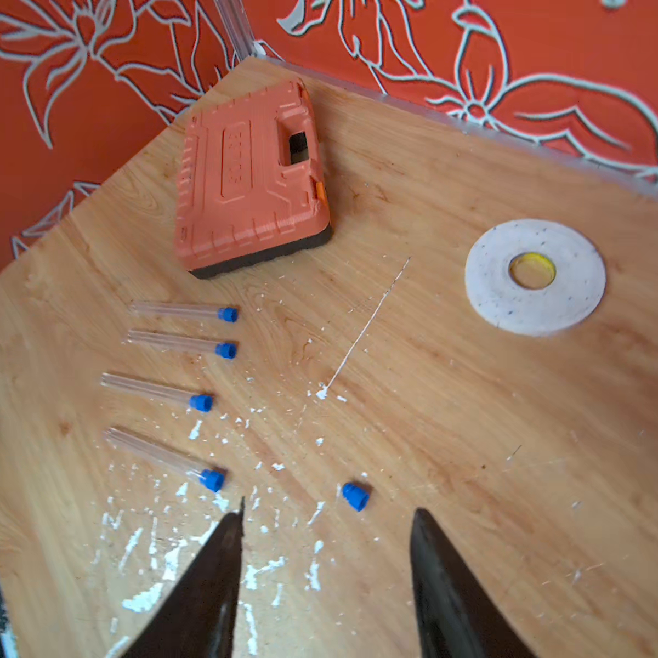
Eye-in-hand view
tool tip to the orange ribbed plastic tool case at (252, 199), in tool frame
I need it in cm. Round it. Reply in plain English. Approximately 9 centimetres to the left, 1 centimetre up and 40 centimetres forward.
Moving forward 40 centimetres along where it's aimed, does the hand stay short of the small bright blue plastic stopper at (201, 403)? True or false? false
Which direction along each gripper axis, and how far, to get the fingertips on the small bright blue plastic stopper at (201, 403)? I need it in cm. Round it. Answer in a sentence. The hand-frame displacement from the fingertips to the small bright blue plastic stopper at (201, 403) is 13 centimetres to the left, 16 centimetres down and 25 centimetres forward.
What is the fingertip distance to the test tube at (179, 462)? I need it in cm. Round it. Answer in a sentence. That's about 33 centimetres.
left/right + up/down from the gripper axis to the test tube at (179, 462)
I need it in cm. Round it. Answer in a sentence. The sideways and vertical offset from the gripper's axis to the test tube at (179, 462) is 15 centimetres to the left and 20 centimetres down.
